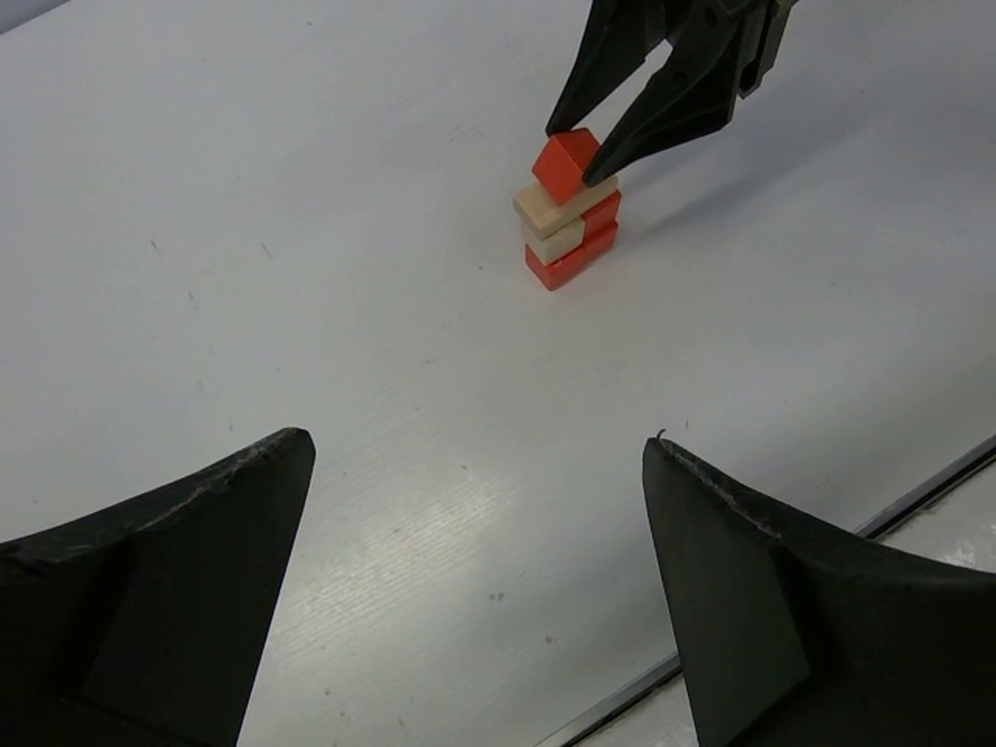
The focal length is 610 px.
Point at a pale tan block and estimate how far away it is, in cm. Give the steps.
Position in the image: (565, 240)
Edges: (527, 243), (583, 240)
Span in the image = √((583 − 527)² + (243 − 240)²) = 56 px
True span ≈ 3.6 cm
Distance = focal length × true span ÷ span in the image = 610 × 3.6 ÷ 56 = 39.2 cm
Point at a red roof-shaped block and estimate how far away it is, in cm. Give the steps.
Position in the image: (557, 170)
Edges: (540, 184), (595, 140)
Span in the image = √((595 − 540)² + (184 − 140)²) = 70 px
True span ≈ 3.8 cm
Distance = focal length × true span ÷ span in the image = 610 × 3.8 ÷ 70 = 33.1 cm
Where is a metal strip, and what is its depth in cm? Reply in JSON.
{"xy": [981, 458], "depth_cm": 38.5}
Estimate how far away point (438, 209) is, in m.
0.45
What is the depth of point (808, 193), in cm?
44.1
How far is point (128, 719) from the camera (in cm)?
8.0
